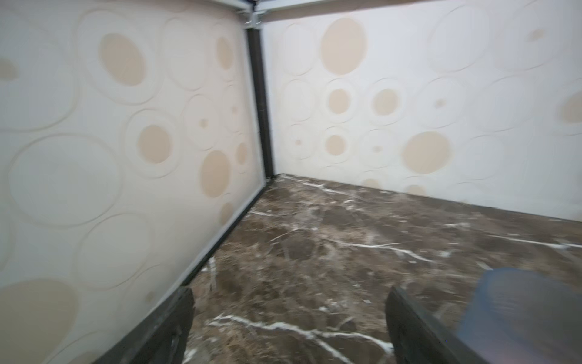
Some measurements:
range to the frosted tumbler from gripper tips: 0.200 m
